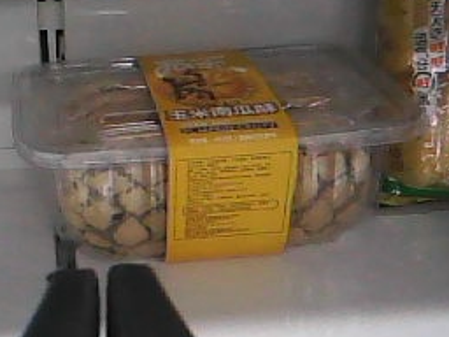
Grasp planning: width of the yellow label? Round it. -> 3 inches
